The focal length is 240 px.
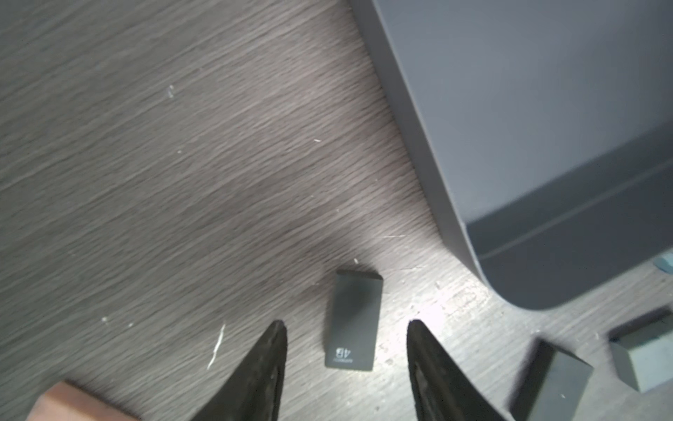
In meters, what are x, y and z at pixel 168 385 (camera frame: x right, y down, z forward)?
(-0.089, 0.088, 0.120)

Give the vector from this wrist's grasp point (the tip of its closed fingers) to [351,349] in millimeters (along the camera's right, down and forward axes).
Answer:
(5, 19, 24)

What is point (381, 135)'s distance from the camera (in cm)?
12.5

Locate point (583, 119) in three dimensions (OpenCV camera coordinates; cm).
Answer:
(13.3, -4.3, 12.9)

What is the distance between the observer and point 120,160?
117 millimetres

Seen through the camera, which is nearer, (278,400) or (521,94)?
(278,400)

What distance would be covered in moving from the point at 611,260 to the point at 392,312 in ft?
0.316

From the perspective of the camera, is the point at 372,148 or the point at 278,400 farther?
the point at 372,148

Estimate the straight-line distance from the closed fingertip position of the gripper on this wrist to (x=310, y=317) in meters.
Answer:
0.035

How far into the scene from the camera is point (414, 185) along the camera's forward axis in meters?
0.127

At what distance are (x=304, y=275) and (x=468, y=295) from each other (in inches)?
3.59

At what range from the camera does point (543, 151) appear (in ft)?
0.421

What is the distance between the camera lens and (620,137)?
0.429 ft

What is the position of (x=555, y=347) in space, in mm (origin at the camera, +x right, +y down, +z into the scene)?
(117, 75, 129)

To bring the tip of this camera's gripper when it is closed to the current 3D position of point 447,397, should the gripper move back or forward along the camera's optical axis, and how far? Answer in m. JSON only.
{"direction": "back", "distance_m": 0.034}

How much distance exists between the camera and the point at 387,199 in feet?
0.414

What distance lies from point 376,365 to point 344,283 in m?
0.049

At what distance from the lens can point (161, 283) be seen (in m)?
0.119

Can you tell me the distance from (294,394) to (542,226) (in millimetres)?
159

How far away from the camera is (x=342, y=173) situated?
124mm

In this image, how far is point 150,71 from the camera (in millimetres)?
117

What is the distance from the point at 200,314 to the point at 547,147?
20.3 cm

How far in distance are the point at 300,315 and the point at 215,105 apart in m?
0.111

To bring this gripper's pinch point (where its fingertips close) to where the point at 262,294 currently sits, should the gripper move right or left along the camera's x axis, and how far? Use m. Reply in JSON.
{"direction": "left", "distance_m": 0.042}
